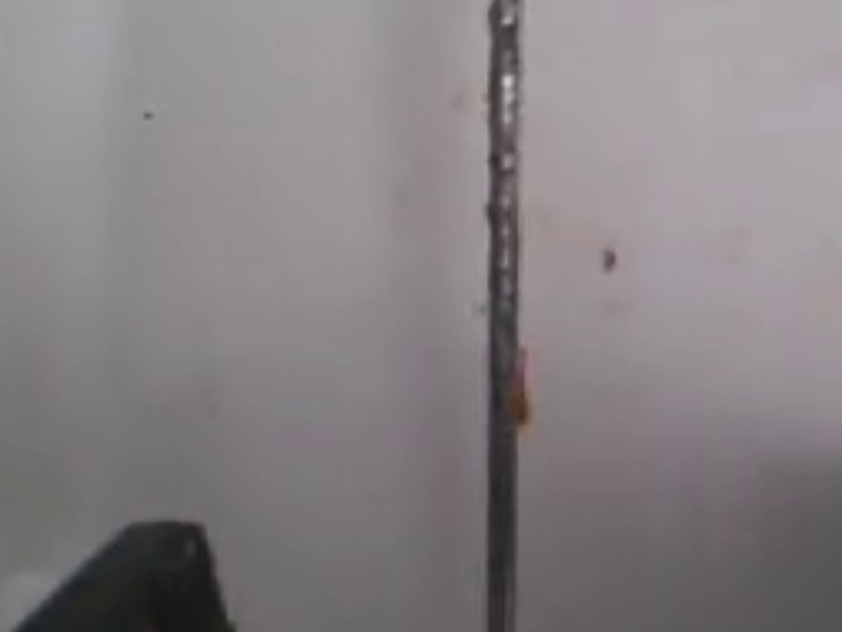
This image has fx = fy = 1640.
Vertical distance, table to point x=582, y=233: 0.0 cm
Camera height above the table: 12.4 cm
